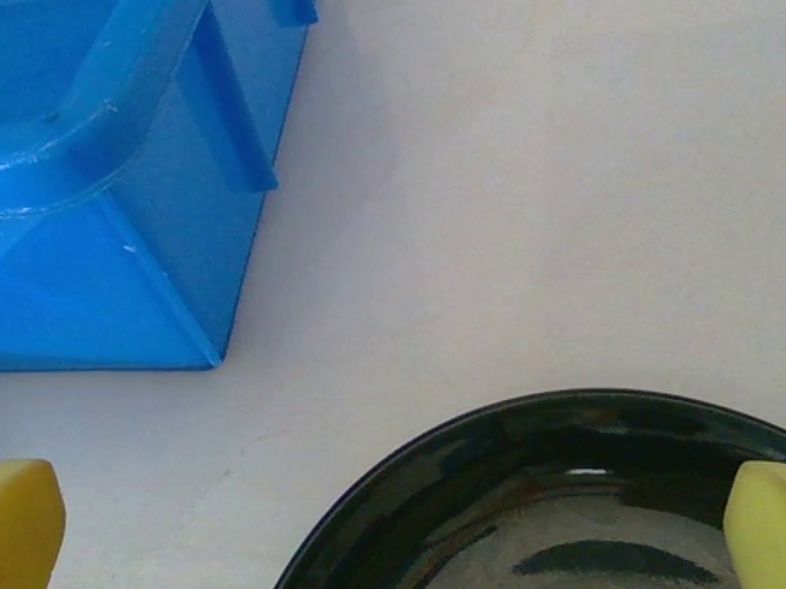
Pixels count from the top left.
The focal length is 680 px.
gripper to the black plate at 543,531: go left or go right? right
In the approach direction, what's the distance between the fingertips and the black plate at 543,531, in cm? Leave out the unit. 3.8
